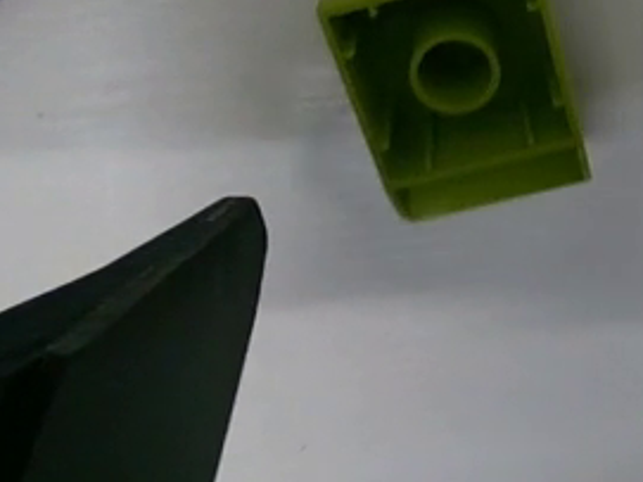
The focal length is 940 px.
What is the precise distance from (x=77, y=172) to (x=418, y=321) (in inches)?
2.76

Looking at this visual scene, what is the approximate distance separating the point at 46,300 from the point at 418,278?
88 millimetres

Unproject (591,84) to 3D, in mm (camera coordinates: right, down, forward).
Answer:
(46, -26, 153)

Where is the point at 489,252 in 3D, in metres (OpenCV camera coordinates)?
(0.032, 0.002, 0.177)

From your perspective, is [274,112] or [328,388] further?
[328,388]

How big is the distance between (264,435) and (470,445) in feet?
0.147

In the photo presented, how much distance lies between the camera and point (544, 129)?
13.7cm

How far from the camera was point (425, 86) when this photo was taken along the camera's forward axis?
0.136 metres

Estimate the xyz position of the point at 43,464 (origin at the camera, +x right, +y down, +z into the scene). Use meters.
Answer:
(-0.024, 0.019, 0.090)

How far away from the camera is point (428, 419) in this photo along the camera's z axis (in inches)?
8.12

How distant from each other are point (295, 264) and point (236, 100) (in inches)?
1.43

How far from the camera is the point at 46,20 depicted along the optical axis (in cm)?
15.8

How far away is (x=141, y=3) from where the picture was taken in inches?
6.06

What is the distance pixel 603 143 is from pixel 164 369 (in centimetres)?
8.6

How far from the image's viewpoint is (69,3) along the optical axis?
15.5cm

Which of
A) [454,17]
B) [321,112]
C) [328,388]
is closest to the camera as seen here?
[454,17]

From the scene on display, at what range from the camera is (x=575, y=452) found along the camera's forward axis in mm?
209

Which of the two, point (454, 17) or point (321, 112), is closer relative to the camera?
point (454, 17)

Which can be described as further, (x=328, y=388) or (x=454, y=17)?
(x=328, y=388)

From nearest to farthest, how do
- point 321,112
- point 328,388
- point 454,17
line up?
point 454,17, point 321,112, point 328,388

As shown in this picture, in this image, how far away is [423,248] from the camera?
0.584ft

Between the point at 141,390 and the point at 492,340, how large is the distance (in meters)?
0.097

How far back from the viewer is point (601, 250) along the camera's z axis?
0.174 metres
